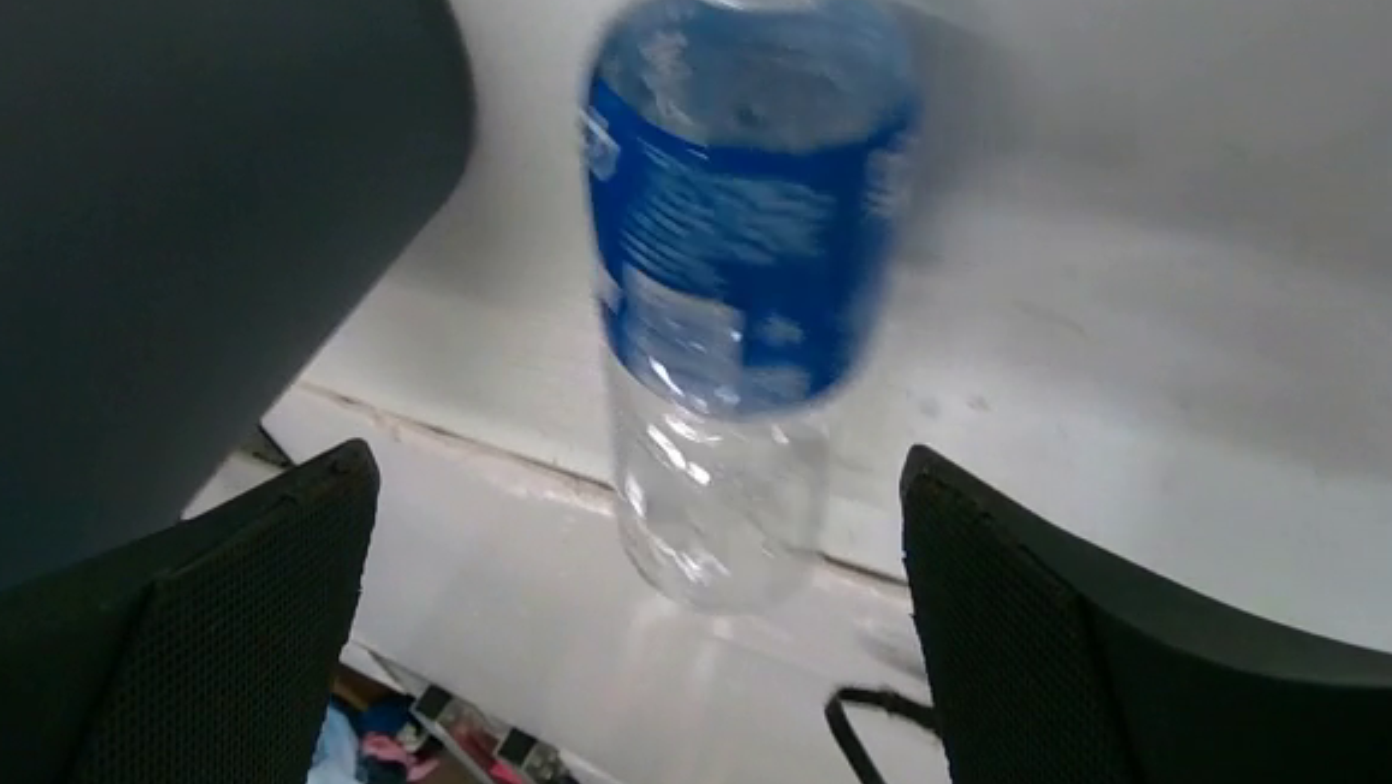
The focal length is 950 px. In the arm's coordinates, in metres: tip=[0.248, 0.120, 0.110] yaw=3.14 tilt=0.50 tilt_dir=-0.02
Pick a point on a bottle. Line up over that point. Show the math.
Bottle: pixel (753, 107)
Going straight down, the gripper lands at: (747, 304)
Gap right in the image ~ -0.006 m
Gap up in the image ~ 0.035 m
Image right, in the arm's axes = (cos(yaw), sin(yaw)) = (cos(3.14), sin(3.14)) = (-1.000, 0.002)
Image up, in the arm's axes = (-sin(yaw), cos(yaw)) = (-0.002, -1.000)
Move = gap right * image right + gap up * image up = -0.006 * (-1.000, 0.002) + 0.035 * (-0.002, -1.000) = (0.006, -0.035) m
Target = tip + move = (0.248, 0.120) + (0.006, -0.035) = (0.254, 0.085) m
Length of the move = sqrt(0.006**2 + (-0.035)**2) = 0.036 m
Lined up already (within 0.02 m)? 0.036 >= 0.02, so no
